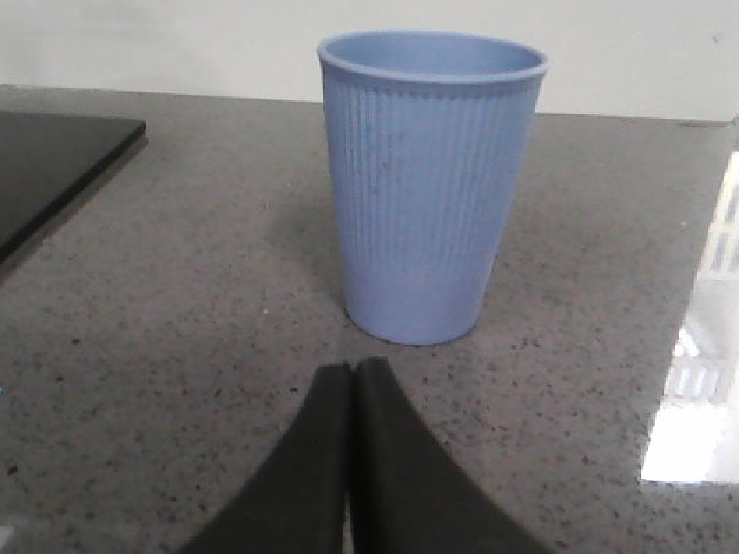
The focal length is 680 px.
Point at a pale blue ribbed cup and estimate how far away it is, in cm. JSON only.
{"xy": [430, 109], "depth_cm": 21.6}
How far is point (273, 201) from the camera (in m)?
0.393
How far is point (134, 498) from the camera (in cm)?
19.7
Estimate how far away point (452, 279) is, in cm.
25.3
